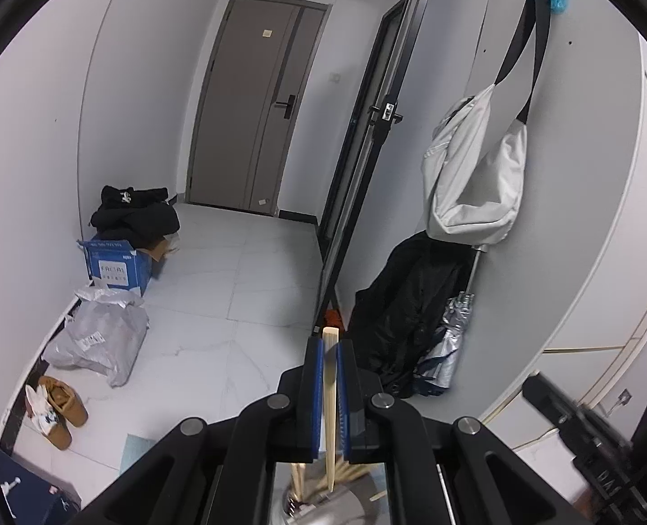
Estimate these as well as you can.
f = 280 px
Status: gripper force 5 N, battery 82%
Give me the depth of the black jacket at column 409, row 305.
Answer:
49.7 cm
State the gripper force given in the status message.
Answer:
5 N
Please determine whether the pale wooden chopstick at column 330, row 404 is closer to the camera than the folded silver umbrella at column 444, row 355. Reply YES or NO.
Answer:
YES
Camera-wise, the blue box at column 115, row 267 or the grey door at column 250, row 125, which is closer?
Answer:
the blue box
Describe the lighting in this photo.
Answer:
Bright, fairly even indoor light
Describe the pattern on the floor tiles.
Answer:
The white tiles have faint grey marble-like veining.
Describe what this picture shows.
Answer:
A black gripper holds a light wooden stick in a white-walled hallway with a closed grey door, bags hanging on the right, and a blue box, a plastic bag and shoes on the left.
